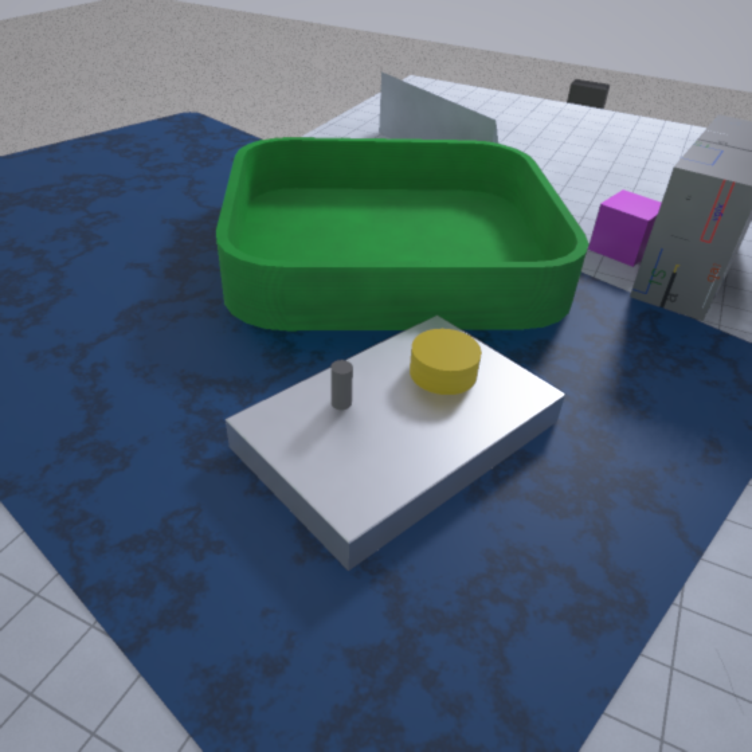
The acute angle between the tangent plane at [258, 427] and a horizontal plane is 0°.
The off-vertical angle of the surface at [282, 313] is 0°.
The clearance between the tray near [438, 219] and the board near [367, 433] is 1.1 centimeters.
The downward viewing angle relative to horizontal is 39°.
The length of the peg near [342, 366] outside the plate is 2.1 centimeters.
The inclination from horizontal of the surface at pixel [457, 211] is 0°.
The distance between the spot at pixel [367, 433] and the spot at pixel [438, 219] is 24.9 centimeters.
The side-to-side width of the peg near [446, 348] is 3.3 centimeters.
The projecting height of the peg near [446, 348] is 1.5 centimeters.
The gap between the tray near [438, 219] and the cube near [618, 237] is 3.1 centimeters.
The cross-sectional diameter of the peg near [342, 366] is 1.0 centimeters.
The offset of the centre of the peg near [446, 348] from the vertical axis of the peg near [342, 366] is 5.5 centimeters.
